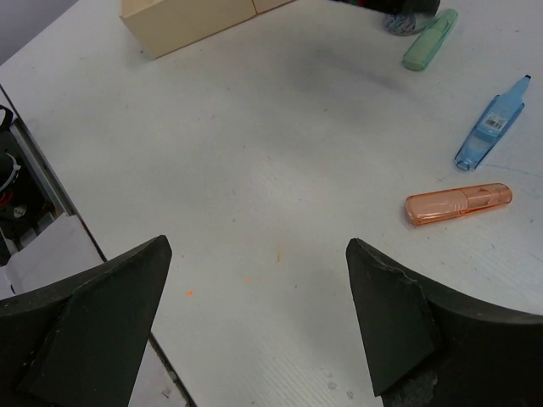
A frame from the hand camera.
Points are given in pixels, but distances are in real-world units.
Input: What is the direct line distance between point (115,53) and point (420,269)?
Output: approx. 534 millimetres
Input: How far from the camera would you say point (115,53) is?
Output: approx. 521 millimetres
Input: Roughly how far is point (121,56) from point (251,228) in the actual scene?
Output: approx. 378 millimetres
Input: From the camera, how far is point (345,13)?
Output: approx. 419 millimetres
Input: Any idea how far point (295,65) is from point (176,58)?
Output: approx. 185 millimetres
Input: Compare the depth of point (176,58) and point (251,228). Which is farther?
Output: point (176,58)
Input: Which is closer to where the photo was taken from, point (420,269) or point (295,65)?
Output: point (420,269)
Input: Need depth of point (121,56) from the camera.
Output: approx. 514 millimetres
